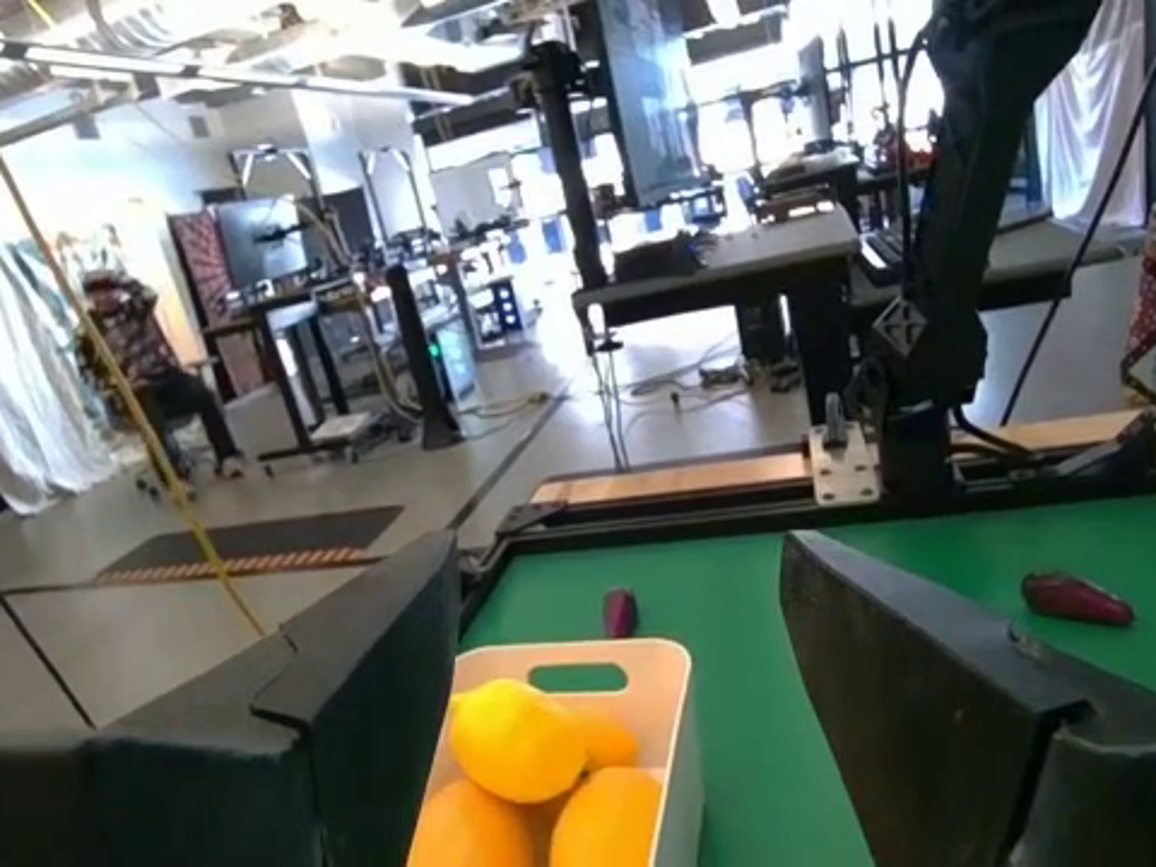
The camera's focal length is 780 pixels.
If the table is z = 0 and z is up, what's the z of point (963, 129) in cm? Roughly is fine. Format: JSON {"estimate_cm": 28}
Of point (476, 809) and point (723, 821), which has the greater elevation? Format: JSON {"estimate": "point (476, 809)"}
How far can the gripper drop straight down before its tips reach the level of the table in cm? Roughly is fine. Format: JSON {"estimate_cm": 27}
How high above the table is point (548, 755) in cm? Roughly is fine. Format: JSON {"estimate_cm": 8}
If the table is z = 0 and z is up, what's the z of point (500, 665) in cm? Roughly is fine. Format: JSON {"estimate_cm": 7}
